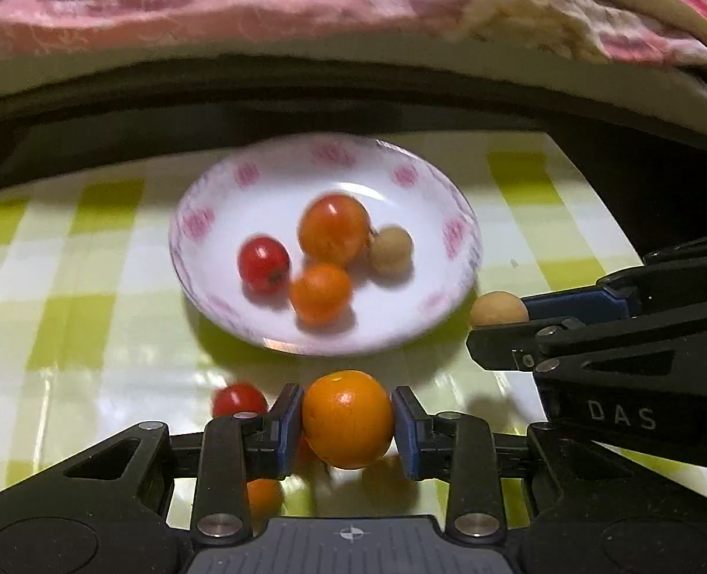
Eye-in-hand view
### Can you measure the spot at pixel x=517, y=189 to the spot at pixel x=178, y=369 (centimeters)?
28.8

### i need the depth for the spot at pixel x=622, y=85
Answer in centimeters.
31.5

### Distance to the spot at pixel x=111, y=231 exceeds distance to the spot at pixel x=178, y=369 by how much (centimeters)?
6.1

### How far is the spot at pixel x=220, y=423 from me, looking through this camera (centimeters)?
9.9

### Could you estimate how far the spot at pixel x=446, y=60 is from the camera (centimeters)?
30.4

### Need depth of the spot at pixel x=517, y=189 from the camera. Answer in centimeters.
33.8

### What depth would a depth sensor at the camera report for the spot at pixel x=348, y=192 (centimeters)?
30.9

